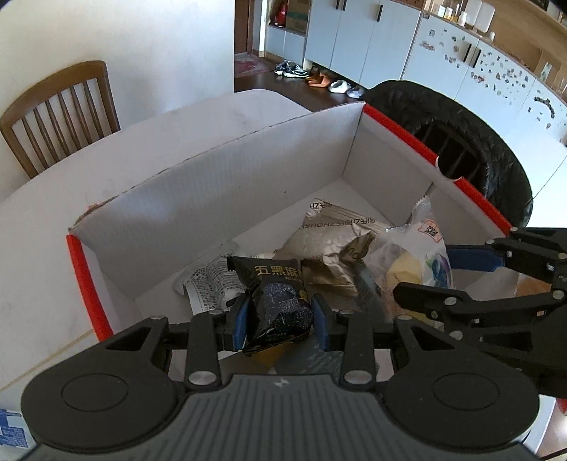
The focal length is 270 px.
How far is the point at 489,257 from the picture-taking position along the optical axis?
0.137m

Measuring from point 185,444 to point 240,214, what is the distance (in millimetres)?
211

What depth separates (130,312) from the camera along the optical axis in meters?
0.173

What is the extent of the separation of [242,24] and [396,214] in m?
3.046

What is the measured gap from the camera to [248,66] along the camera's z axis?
228.3 centimetres

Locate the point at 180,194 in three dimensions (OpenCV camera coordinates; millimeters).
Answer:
(-69, -29, 172)

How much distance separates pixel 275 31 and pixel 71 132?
235.2cm

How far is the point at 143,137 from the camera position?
1.116ft

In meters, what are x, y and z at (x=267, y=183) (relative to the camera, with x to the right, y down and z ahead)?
(-0.013, -0.046, 0.231)

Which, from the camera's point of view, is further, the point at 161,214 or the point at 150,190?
the point at 161,214

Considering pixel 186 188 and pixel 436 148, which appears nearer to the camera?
pixel 186 188

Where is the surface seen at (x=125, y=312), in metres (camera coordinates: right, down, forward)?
(-0.109, 0.054, 0.157)

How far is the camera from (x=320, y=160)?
0.849 ft

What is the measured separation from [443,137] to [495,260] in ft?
1.821

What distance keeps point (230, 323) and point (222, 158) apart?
0.385 ft

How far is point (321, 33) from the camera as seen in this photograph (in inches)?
69.78

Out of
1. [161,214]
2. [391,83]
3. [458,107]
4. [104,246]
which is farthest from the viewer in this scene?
[391,83]

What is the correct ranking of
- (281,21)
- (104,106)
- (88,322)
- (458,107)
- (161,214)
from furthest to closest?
(281,21) → (104,106) → (458,107) → (88,322) → (161,214)

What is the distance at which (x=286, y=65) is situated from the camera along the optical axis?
2159 millimetres

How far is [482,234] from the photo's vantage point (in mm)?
188

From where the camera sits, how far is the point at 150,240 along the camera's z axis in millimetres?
179

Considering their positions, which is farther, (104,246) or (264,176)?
(264,176)

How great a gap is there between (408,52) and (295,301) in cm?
195.6
